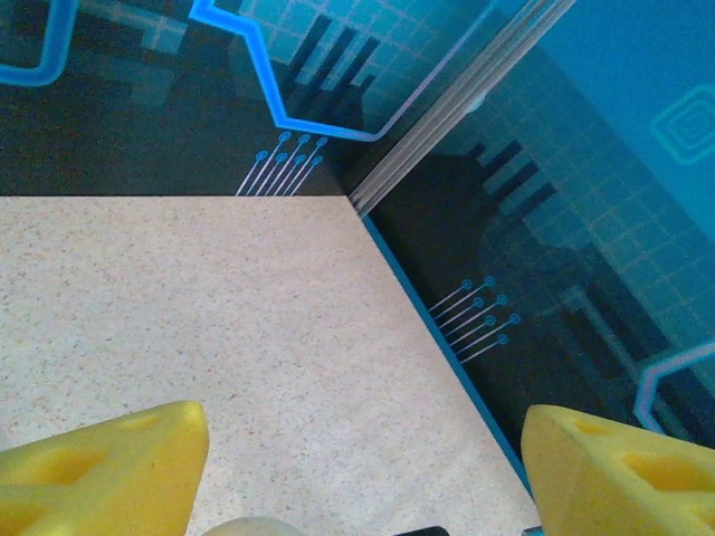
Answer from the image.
Depth of the spot at [517, 258] from the viewer? Tell me briefly.
=> 69.7 cm or so.
Depth of the spot at [435, 442] from the viewer? Tell me briefly.
=> 62.5 cm or so.
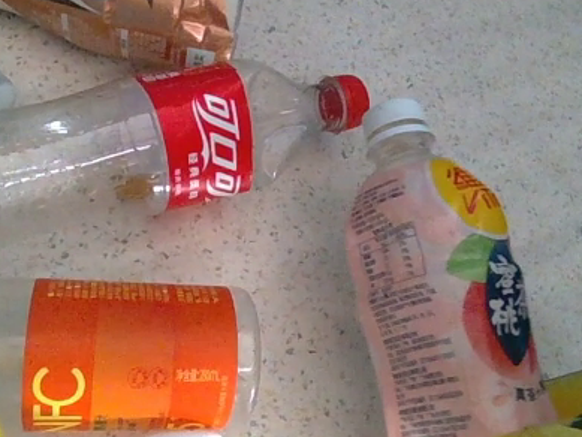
Depth of the spot at [539, 419] from the viewer? Tell me briefly.
=> 22.4 cm or so.
Depth of the spot at [0, 222] from the viewer? Tell me briefly.
=> 22.2 cm or so.
